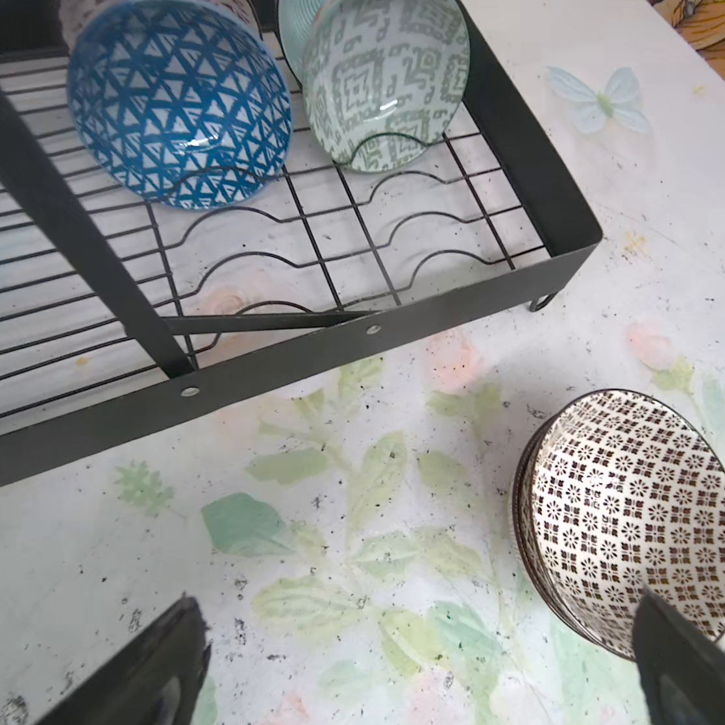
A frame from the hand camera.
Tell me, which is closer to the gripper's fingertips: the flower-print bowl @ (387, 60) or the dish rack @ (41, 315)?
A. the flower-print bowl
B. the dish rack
B. the dish rack
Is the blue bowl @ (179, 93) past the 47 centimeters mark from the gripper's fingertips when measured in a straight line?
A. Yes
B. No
B. No
